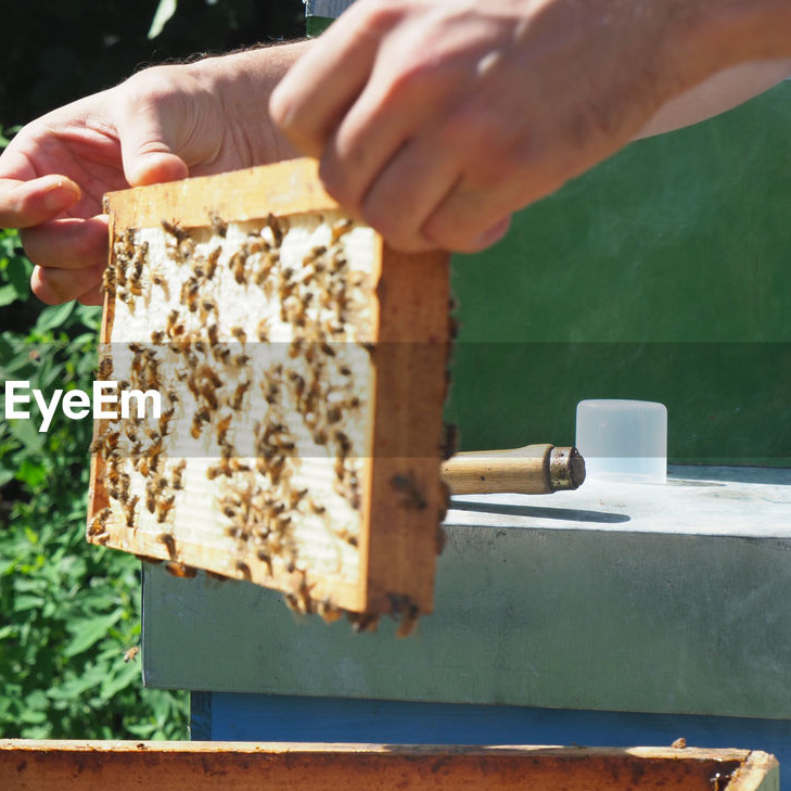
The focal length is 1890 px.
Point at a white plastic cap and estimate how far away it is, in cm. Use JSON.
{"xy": [623, 439], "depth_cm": 114.0}
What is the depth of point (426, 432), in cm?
76.7
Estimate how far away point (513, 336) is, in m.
1.229
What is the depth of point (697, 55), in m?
0.706
